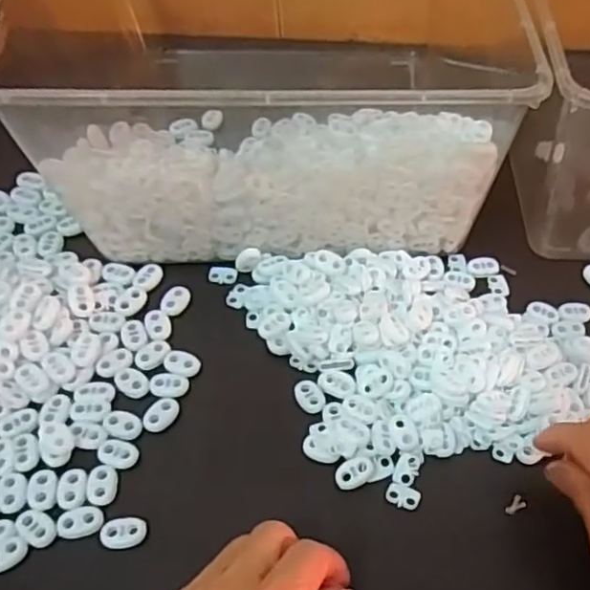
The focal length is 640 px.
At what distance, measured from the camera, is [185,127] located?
550 millimetres

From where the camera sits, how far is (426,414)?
1.167ft

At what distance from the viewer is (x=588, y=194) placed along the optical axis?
459mm

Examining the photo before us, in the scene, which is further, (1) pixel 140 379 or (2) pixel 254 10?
(2) pixel 254 10

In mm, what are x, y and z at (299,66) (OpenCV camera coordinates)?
(9, -212, 638)

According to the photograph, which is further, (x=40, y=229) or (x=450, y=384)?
(x=40, y=229)

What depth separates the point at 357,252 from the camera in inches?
17.24

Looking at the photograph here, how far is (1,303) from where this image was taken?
16.67 inches

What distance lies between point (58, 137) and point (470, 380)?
0.321 m

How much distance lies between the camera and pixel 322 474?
35.1 cm

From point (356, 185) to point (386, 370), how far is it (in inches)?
4.45

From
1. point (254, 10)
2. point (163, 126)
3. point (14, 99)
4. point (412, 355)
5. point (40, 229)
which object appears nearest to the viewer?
point (14, 99)

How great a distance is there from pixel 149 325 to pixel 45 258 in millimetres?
93

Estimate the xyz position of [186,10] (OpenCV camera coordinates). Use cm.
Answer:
(-9.2, -25.2, 63.2)

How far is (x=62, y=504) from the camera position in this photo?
13.81 inches

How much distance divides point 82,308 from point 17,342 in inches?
1.66

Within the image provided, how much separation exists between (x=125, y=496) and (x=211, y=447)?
52mm

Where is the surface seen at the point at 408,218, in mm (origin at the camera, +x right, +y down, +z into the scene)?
(76, -49, 420)

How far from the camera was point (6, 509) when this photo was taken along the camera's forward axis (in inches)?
13.87

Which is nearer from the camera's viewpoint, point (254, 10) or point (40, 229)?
point (40, 229)

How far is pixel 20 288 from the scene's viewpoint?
0.432 metres

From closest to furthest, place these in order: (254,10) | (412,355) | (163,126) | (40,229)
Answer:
(412,355), (40,229), (163,126), (254,10)

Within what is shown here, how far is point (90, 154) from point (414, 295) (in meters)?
0.218
